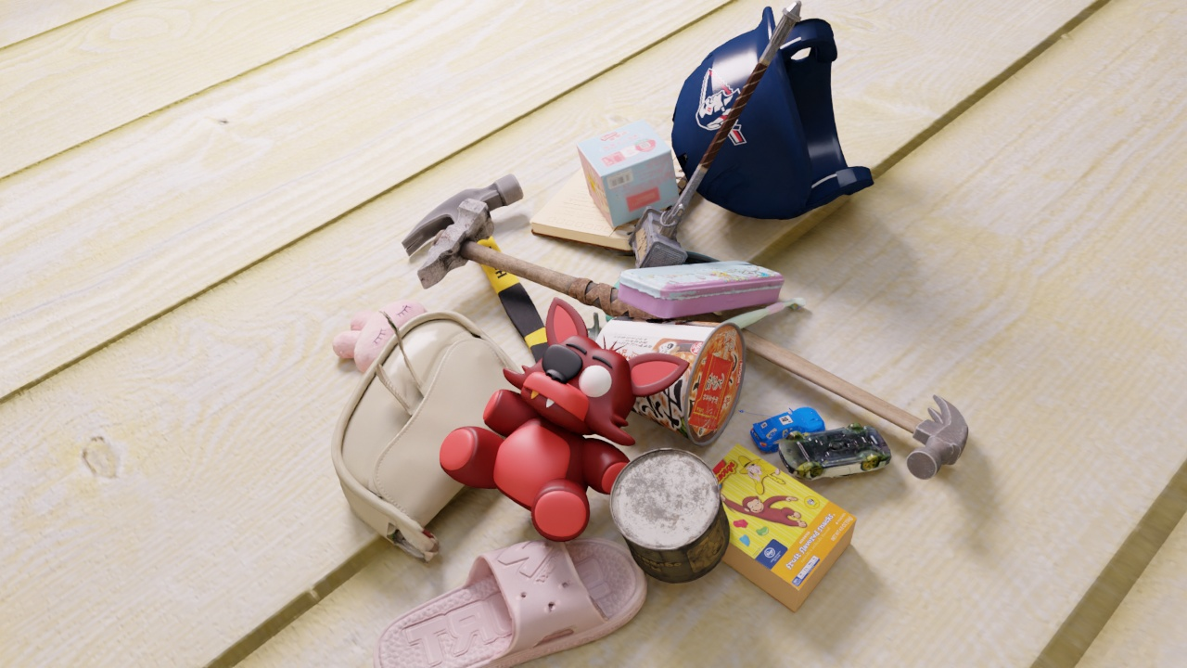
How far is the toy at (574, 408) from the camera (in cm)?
77.1
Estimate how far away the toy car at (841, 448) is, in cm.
80.4
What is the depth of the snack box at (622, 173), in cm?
104.7
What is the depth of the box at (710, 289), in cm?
91.1
